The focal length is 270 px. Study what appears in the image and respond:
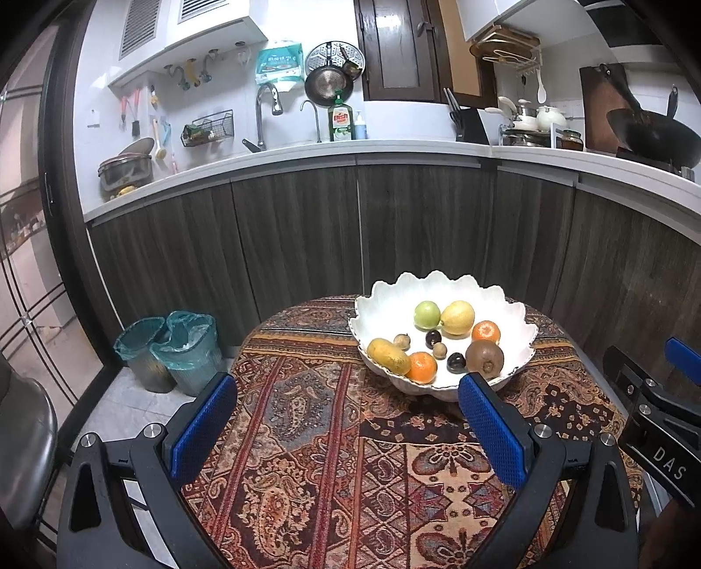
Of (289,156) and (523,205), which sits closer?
(523,205)

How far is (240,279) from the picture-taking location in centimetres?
91.9

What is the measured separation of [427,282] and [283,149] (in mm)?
564

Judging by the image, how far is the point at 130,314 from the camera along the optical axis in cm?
101.4

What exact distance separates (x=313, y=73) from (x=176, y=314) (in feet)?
4.231

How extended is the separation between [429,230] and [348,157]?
1.128 ft

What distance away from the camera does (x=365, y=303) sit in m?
0.441

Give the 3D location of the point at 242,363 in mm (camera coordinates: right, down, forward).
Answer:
(-170, 107, 405)

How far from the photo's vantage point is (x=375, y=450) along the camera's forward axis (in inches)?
10.57

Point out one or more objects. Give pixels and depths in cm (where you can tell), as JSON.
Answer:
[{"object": "grey chair", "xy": [22, 437]}, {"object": "yellow mango", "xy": [387, 355], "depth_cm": 31.2}, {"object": "white scalloped bowl", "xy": [381, 302], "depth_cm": 46.8}, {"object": "lemon", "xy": [457, 317], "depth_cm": 40.1}, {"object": "kiwi", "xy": [484, 356], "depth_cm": 31.1}, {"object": "red-brown paisley cloth", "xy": [333, 437], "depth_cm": 28.5}]

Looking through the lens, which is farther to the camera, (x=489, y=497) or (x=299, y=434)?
(x=299, y=434)

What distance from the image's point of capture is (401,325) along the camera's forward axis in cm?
45.9

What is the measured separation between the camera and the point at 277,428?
0.978 feet

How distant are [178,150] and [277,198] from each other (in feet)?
3.234

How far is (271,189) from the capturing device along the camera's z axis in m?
0.768

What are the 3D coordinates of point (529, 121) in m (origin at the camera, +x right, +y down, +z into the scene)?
(0.861, -0.831, 0.859)

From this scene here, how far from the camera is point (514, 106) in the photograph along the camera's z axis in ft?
2.808

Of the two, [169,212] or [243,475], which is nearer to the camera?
[243,475]
